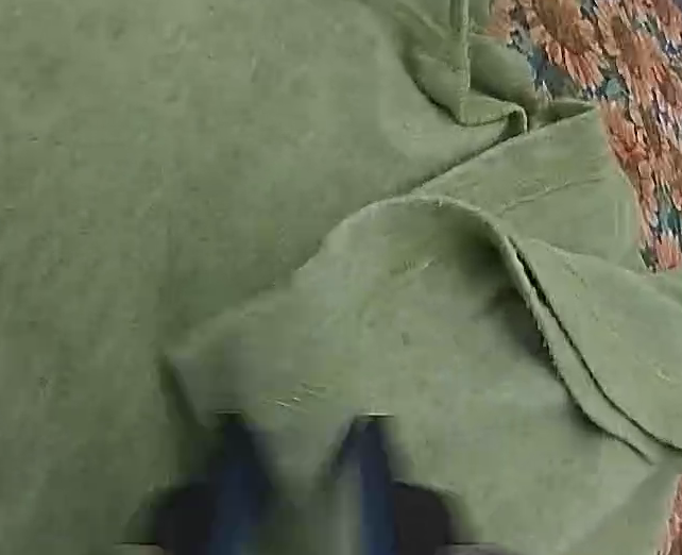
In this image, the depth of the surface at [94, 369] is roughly 107 millimeters.
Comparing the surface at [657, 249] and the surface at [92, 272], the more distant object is the surface at [657, 249].
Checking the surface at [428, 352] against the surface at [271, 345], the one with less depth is the surface at [271, 345].
